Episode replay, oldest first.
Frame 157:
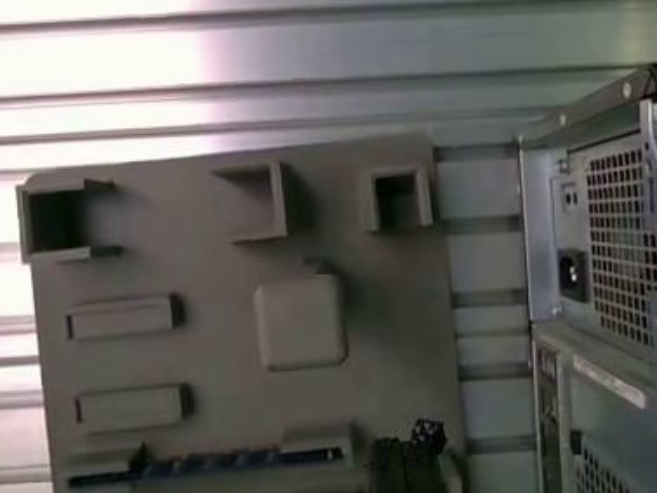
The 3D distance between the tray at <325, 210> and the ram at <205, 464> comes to 14.2 cm.
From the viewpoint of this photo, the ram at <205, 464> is 35.8 cm away.
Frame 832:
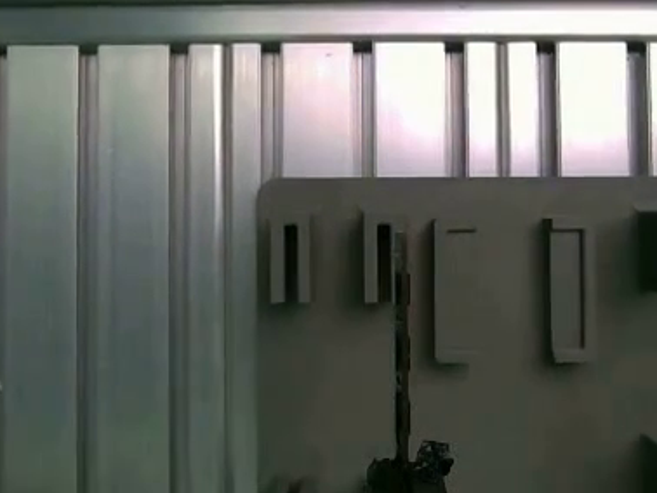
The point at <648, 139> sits 28.8 cm from the camera.
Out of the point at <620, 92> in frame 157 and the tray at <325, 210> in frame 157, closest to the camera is the point at <620, 92> in frame 157.
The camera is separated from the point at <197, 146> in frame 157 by 37.3 cm.
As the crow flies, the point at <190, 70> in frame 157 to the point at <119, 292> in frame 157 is 12.5 cm.
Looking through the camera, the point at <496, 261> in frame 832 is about 28.5 cm away.
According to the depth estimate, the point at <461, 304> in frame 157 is 37.5 cm from the camera.
